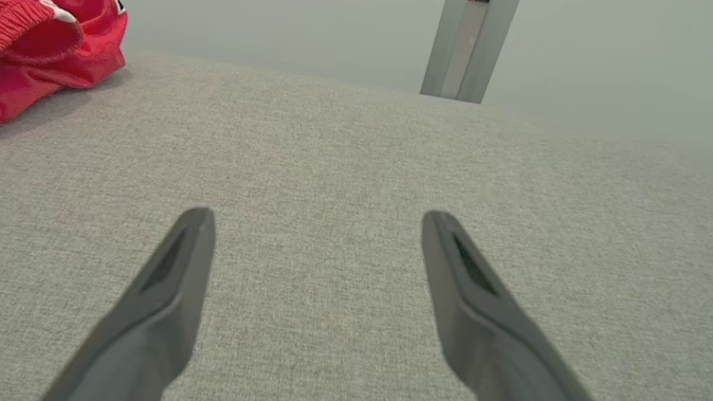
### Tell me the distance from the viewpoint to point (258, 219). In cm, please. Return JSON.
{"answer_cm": 27.4}

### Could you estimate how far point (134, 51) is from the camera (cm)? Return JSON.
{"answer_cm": 44.4}

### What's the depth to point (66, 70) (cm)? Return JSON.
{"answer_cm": 33.7}

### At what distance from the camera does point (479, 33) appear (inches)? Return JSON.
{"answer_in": 29.9}

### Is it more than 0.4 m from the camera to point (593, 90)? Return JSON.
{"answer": true}

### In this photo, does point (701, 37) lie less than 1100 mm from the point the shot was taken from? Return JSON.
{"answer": true}

